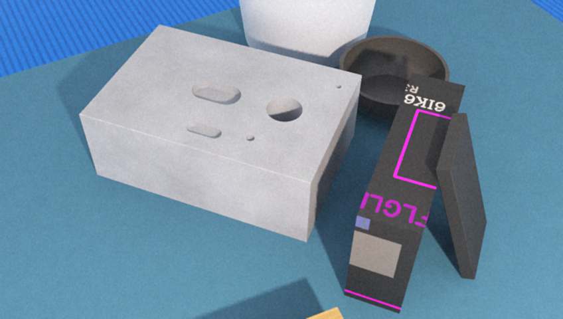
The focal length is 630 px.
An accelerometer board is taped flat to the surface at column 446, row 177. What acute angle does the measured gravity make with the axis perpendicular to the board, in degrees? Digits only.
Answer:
90
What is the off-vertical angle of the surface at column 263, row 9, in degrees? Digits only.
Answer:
6
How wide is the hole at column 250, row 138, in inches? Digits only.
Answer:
0.2
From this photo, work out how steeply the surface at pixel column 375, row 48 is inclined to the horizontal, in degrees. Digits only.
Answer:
80
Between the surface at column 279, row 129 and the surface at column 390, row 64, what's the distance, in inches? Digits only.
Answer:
7.1
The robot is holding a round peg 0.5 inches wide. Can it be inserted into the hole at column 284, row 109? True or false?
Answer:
true
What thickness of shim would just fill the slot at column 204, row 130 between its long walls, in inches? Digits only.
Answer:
0.4
